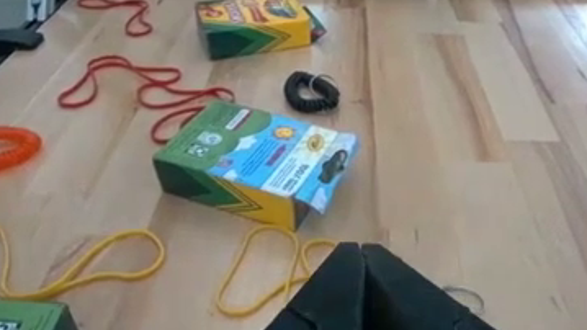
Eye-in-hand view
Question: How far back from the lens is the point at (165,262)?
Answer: 299 millimetres

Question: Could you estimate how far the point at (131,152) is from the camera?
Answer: 380 millimetres

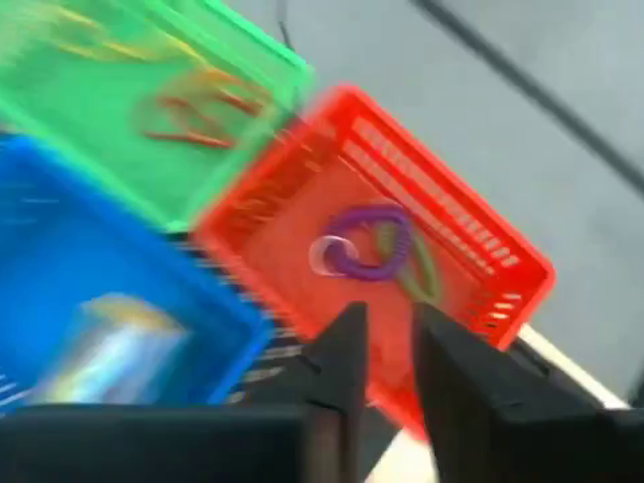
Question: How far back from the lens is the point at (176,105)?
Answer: 279 millimetres

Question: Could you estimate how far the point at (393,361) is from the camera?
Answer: 256 millimetres

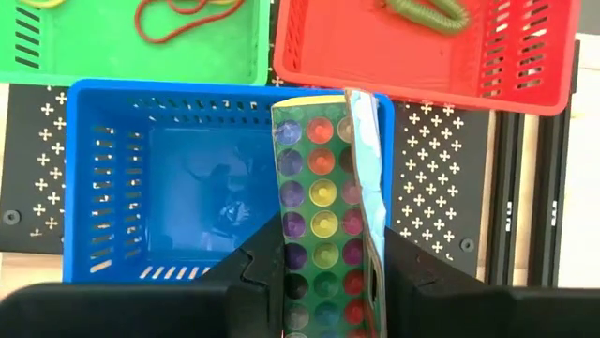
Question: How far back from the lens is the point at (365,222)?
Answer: 80 millimetres

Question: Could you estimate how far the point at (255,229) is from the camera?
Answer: 199 millimetres

